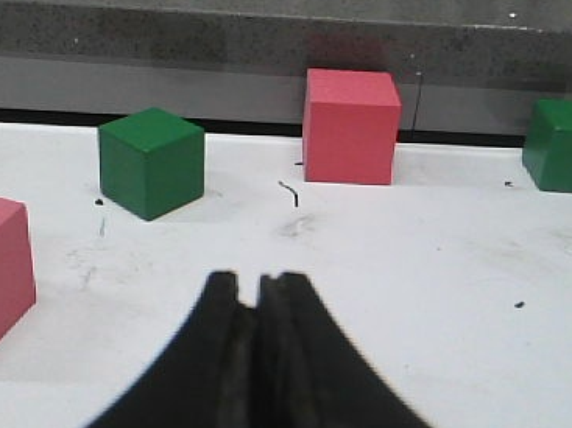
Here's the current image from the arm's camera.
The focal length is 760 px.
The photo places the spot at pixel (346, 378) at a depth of 8.8 cm.
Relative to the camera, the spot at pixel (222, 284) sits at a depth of 11.7 cm.
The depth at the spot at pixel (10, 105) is 57.7 cm.
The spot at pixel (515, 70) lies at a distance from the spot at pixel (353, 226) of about 18.4 cm.
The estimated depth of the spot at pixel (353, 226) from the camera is 47.8 cm.
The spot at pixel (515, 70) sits 55.4 cm from the camera.
